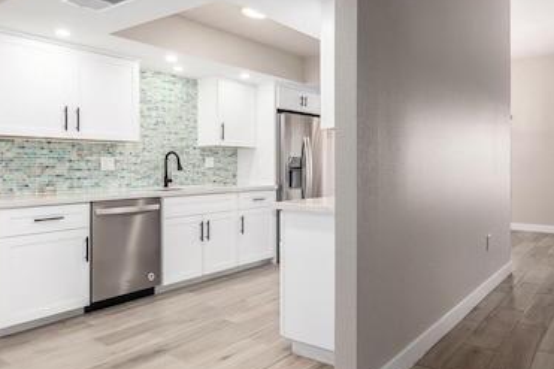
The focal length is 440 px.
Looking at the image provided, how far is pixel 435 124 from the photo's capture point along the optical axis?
9.07ft

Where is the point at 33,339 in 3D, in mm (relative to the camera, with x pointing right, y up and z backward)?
(-1592, -1019, -3172)

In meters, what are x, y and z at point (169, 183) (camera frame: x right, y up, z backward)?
(-1.10, 0.03, -4.76)

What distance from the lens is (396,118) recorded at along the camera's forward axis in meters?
2.34

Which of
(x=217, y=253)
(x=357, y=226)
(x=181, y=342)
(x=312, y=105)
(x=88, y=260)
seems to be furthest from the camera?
(x=312, y=105)

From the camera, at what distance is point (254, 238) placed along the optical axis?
15.9ft

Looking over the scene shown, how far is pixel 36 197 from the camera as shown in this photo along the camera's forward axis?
137 inches

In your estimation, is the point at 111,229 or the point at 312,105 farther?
the point at 312,105

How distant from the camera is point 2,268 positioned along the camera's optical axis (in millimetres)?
3187

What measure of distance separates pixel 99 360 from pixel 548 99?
685 centimetres

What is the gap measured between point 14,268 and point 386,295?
252 centimetres

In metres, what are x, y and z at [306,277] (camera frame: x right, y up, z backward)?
(0.19, -0.54, -2.63)

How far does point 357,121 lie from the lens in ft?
6.71

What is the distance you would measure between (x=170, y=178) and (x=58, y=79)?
59.8 inches

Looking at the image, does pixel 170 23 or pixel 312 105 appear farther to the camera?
pixel 312 105

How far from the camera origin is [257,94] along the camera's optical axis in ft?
17.2

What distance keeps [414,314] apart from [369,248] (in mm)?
698

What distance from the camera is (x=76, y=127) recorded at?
3797mm

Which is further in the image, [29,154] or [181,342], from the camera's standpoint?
[29,154]

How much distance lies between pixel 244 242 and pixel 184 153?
3.92ft

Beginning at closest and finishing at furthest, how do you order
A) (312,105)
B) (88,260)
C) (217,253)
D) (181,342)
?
(181,342)
(88,260)
(217,253)
(312,105)

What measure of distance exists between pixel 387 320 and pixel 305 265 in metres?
0.57

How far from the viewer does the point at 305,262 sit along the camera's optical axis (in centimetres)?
263
